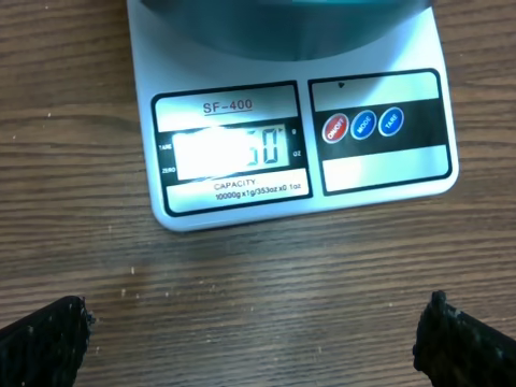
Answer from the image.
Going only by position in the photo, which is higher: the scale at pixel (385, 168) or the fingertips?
The scale at pixel (385, 168).

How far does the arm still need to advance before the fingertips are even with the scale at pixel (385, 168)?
8.8 centimeters.

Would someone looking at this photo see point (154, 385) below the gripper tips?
Yes.

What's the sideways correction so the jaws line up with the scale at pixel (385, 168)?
Right by 6.2 centimeters.

